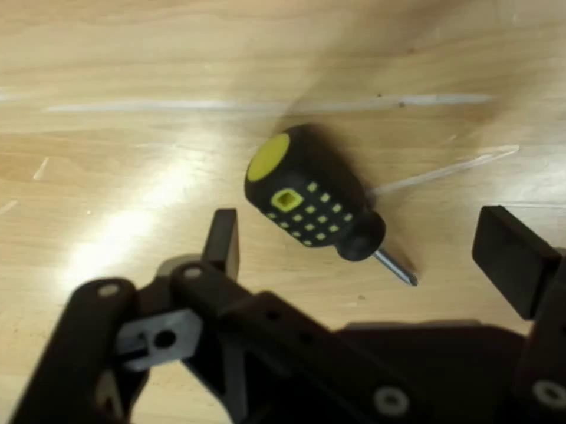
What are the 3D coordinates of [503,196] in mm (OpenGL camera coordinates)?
(100, 7, -195)

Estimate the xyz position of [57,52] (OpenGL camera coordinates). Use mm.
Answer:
(-92, 65, -180)

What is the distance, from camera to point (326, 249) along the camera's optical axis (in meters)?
0.234

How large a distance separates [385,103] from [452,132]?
0.031 meters

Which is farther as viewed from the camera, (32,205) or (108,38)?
(32,205)

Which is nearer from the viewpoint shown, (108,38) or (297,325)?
(297,325)

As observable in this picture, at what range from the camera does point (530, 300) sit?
4.81 inches

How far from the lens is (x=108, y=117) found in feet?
0.642

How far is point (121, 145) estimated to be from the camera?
0.204m

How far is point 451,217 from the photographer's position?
0.206 meters

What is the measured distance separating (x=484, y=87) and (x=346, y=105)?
53mm

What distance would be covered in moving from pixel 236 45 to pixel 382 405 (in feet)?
0.467

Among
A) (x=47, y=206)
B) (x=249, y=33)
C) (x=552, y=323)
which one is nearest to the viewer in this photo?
(x=552, y=323)

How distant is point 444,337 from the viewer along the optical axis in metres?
0.088

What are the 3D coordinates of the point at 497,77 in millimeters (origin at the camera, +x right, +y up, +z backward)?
(82, 51, -163)

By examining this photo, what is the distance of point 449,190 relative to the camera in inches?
7.73

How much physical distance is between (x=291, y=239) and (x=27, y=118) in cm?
13.8

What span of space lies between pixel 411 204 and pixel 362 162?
0.033m

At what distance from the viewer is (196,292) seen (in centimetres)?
10.2

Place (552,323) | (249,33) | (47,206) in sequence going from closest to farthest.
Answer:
1. (552,323)
2. (249,33)
3. (47,206)

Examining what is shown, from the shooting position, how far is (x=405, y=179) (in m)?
0.196

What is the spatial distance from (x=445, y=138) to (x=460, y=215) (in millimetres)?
44

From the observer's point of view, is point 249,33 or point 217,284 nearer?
point 217,284
